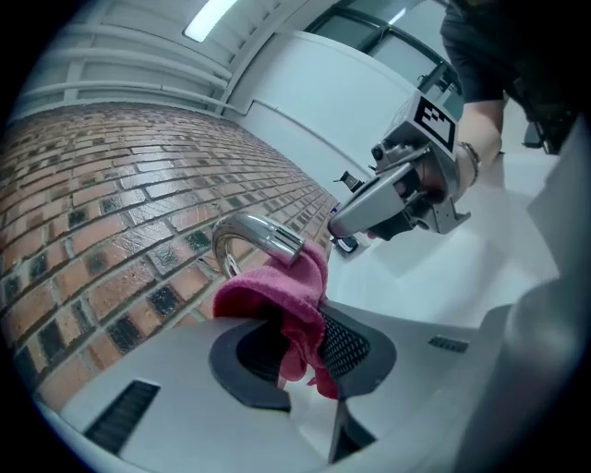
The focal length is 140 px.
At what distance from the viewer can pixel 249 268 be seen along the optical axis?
288mm

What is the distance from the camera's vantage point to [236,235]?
0.325 feet

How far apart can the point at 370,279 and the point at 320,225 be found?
1.242 ft

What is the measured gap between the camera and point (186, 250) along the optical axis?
8.67 inches

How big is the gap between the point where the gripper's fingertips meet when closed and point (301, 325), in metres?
0.028

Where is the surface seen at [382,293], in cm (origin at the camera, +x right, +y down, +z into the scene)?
(23.0, 15.6, 31.9)

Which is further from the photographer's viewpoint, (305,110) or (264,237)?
(305,110)

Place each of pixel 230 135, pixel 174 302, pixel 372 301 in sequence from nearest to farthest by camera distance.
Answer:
1. pixel 174 302
2. pixel 372 301
3. pixel 230 135

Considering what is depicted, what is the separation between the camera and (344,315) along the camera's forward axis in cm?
7.3

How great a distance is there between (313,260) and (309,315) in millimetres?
47

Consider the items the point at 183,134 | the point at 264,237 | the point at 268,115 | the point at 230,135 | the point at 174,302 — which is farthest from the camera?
the point at 268,115

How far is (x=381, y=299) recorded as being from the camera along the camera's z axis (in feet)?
1.003

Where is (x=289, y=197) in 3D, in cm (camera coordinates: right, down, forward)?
(-3.4, -18.9, 68.2)

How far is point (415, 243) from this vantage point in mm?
322

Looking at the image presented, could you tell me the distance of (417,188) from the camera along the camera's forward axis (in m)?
0.108

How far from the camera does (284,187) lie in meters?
0.739

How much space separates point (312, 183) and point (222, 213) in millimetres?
1026

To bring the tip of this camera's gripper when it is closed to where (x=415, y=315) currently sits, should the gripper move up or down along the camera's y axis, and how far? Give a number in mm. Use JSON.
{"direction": "down", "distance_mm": 131}

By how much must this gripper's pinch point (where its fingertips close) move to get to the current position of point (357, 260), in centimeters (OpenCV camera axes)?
(19.4, 3.3, 32.1)

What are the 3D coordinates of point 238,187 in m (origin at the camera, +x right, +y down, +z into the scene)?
(-0.208, -0.173, 0.467)

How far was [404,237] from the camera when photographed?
1.106 ft

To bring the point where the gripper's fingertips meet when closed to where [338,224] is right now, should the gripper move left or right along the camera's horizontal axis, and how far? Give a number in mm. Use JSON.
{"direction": "right", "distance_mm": 34}

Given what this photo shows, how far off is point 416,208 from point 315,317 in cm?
16.8

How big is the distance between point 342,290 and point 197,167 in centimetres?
60.5

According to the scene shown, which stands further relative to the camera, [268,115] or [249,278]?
[268,115]

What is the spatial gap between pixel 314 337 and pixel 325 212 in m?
0.823

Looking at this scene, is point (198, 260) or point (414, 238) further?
point (414, 238)
